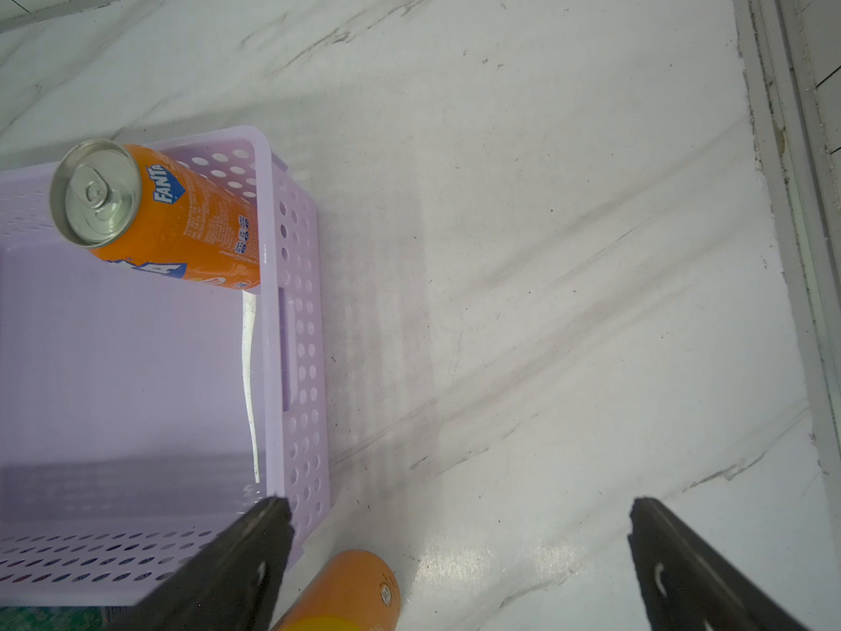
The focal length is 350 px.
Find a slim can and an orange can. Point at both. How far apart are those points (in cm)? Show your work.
Slim can: pixel (156, 220), depth ≈ 19.2 cm
Orange can: pixel (349, 599), depth ≈ 20.9 cm
Difference across the image ≈ 22.8 cm
Depth difference = 20.9 - 19.2 = 1.7 cm
Straight-line distance = √(difference across the image² + depth difference²) = √(22.8² + 1.7²) = 22.9 cm
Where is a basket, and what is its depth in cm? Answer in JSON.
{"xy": [128, 369], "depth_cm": 30.2}
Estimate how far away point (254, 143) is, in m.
0.22
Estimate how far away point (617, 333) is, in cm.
25.5
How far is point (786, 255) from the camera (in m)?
0.25
